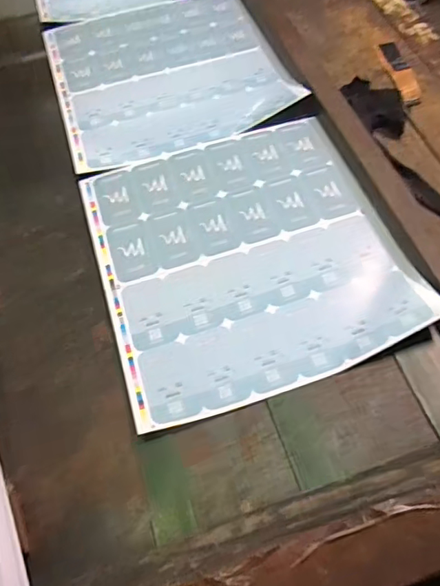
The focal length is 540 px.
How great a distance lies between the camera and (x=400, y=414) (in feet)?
1.833

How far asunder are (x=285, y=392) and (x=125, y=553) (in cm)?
21.7

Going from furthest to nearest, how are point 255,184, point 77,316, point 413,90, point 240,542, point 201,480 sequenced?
point 413,90, point 255,184, point 77,316, point 201,480, point 240,542

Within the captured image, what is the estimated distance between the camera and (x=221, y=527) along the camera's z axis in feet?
1.665

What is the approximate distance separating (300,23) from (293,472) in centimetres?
77.8

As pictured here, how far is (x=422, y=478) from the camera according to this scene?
20.33 inches

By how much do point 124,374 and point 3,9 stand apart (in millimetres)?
808

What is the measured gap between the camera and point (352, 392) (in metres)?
0.575

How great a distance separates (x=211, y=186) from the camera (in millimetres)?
745

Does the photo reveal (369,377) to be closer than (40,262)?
Yes

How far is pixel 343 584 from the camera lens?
1.570ft

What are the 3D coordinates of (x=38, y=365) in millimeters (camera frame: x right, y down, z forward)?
(-202, 81, 624)

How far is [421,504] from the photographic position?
1.630 ft

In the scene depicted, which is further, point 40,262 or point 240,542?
point 40,262

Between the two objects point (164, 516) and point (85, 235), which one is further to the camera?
point (85, 235)

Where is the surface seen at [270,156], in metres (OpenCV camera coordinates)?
(0.074, -0.196, 0.766)

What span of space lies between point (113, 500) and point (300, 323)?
0.272 m

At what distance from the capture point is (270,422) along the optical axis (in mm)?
568

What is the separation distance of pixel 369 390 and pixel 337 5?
756 mm

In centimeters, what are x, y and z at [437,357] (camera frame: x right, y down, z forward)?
(24.2, 7.2, 58.9)

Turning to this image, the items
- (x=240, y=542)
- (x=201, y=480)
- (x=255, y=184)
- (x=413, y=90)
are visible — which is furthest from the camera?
(x=413, y=90)

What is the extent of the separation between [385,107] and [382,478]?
1.777 feet

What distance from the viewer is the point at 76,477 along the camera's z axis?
565 mm
